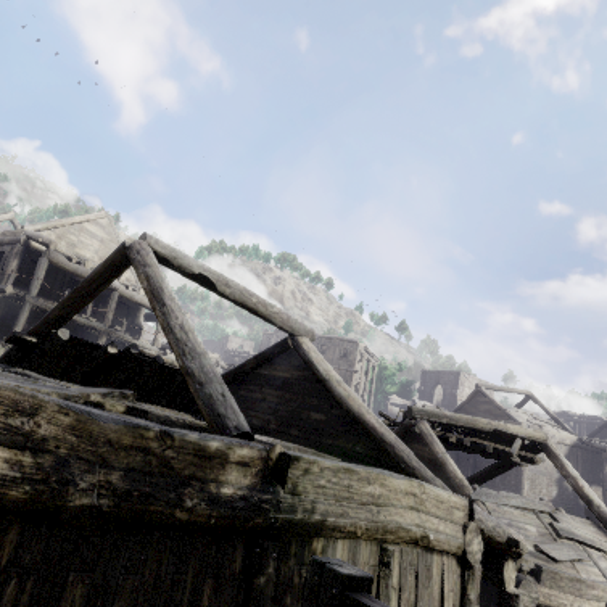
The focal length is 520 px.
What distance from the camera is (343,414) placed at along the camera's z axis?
11129 mm

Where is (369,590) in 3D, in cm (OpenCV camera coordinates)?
(39, 176, 354)

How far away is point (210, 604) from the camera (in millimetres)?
5207

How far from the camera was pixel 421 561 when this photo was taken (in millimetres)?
8019

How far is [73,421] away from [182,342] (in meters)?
3.21

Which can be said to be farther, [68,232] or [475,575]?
[68,232]

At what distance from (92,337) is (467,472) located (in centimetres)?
3187

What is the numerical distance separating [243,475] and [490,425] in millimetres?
14663

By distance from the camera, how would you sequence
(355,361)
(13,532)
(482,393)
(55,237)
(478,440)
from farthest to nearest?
(355,361) → (482,393) → (55,237) → (478,440) → (13,532)

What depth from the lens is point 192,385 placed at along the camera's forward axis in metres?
6.87

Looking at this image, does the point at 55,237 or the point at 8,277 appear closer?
the point at 8,277

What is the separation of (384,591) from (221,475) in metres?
3.22

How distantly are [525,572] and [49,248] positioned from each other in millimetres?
20935

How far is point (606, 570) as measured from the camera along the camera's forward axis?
1474cm

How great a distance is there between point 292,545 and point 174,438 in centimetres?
212

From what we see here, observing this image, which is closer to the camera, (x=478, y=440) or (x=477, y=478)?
(x=478, y=440)

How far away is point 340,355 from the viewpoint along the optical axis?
51.2 metres

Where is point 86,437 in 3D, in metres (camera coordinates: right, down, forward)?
(-1.81, 1.09, 4.29)

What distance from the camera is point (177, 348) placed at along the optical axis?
7.35m

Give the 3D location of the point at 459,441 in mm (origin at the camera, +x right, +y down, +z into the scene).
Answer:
(4836, 4240, 17528)

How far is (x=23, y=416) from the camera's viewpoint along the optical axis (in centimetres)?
391

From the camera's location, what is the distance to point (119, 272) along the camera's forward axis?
10103 millimetres

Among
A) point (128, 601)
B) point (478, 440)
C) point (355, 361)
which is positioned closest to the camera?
point (128, 601)
